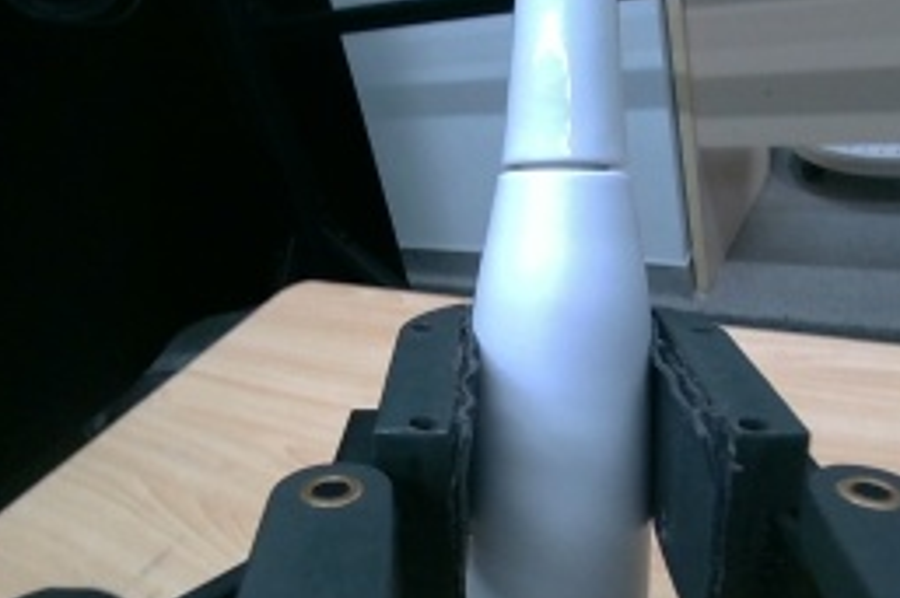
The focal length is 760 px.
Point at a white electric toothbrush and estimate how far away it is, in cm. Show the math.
Position in the image: (558, 550)
Edge pixels: (473, 319), (648, 324)
Size in pixels = √((648 - 473)² + (324 - 319)²) = 175 px
Real size ≈ 2.2 cm
Depth = focal length × real size / size in pixels = 760 × 2.2 / 175 = 9.6 cm
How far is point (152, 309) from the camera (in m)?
1.49
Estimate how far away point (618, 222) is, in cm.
9.3
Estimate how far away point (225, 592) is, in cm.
6.8
